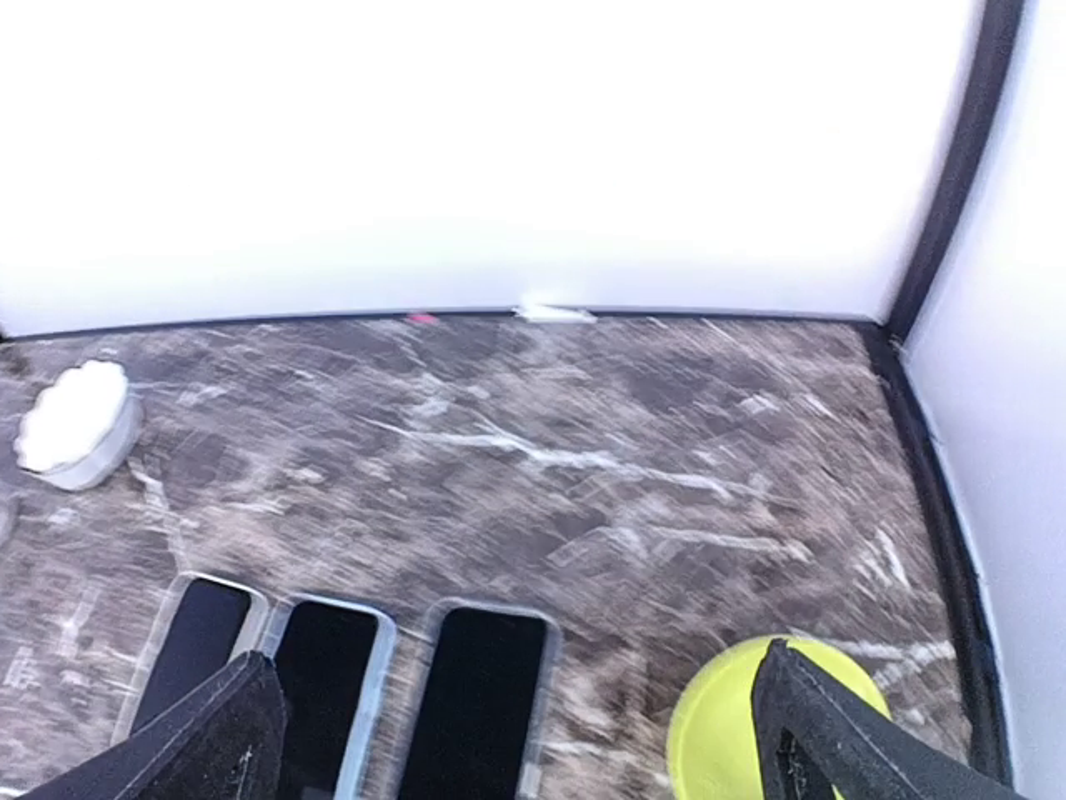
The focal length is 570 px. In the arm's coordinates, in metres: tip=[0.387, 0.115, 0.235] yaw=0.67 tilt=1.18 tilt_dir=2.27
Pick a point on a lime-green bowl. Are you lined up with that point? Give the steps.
Lime-green bowl: pixel (718, 729)
Spot straight below the gripper: (551, 779)
Gap right in the picture ≈ 0.085 m
Gap up in the picture ≈ 0.016 m
Picture right, in the arm's axes = (cos(yaw), sin(yaw)) = (cos(0.67), sin(0.67)) = (0.784, 0.621)
Picture up, in the arm's axes = (-sin(yaw), cos(yaw)) = (-0.621, 0.784)
Move = gap right × picture right + gap up × picture up = 0.085 × (0.784, 0.621) + 0.016 × (-0.621, 0.784) = (0.057, 0.065) m
Target = tip + move = (0.387, 0.115) + (0.057, 0.065) = (0.444, 0.180) m
Distance to move = √(0.057² + 0.065²) = 0.086 m
Lined up (within 0.02 m)? 0.086 ≥ 0.02, so no
